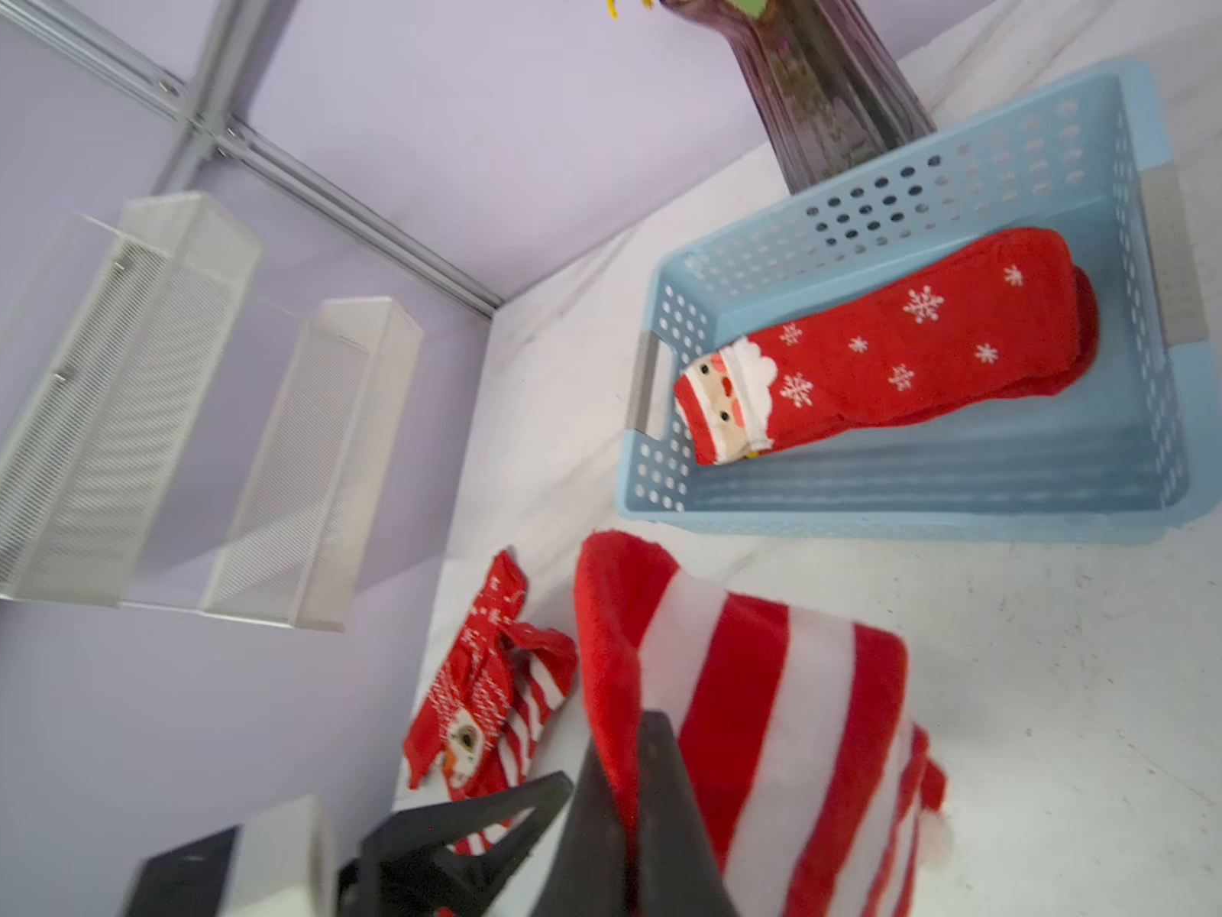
Sweeping your eyes across from the right edge, would the fabric located at [984, 326] be seen before or after the midpoint? Answer in JSON.
Answer:
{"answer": "before"}
If the camera were level and pointing due north, would the fabric located at [984, 326] be toward the west or east? Answer in JSON.
Answer:
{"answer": "east"}
